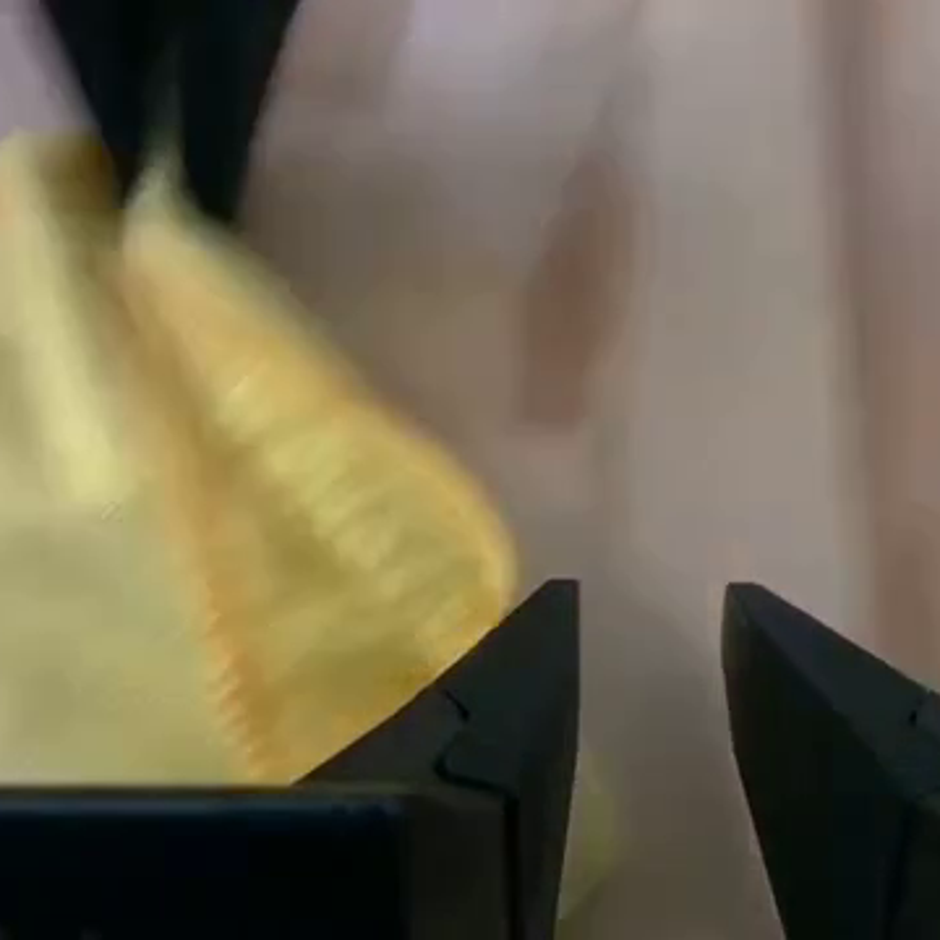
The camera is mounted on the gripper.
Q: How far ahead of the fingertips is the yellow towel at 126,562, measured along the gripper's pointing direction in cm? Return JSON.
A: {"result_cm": 1.6}
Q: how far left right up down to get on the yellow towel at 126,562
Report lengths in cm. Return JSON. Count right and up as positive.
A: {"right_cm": -7.9, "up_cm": 0.1}
